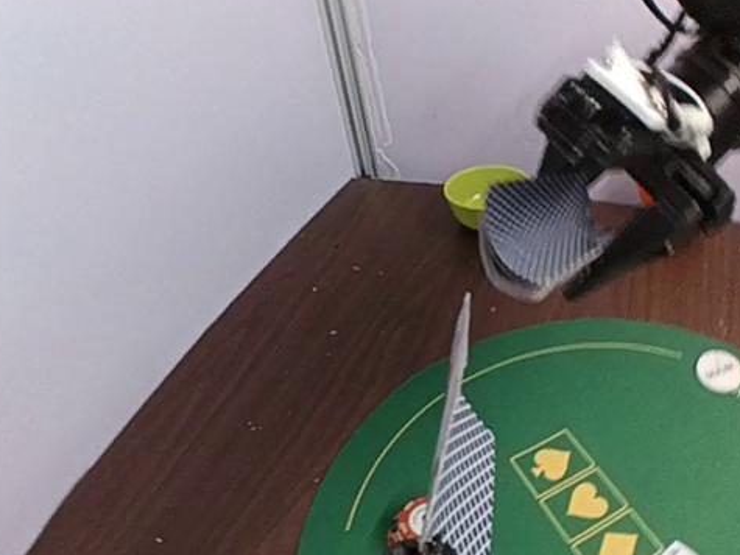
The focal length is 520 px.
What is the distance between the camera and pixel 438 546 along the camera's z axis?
8.4 cm

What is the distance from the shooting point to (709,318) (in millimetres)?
459

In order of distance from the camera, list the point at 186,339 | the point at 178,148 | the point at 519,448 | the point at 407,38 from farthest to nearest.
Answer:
the point at 407,38, the point at 186,339, the point at 178,148, the point at 519,448

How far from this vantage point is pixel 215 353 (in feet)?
1.903

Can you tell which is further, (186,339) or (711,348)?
(186,339)

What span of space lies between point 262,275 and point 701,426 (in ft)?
1.771

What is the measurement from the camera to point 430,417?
1.471 ft

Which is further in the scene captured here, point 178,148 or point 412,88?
point 412,88

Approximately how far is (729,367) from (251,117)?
0.616 metres

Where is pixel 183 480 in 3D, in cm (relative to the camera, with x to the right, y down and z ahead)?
(-17.8, 18.7, 44.5)

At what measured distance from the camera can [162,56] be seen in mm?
512

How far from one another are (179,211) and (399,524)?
41.4 centimetres

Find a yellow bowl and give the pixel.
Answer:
[482,194]

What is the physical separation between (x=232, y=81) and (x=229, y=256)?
219 mm

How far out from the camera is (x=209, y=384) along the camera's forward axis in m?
0.542

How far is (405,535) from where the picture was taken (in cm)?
33.1

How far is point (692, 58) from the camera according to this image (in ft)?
0.698

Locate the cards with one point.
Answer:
(466,484)

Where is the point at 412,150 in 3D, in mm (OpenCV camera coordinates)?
(67, -206, 834)
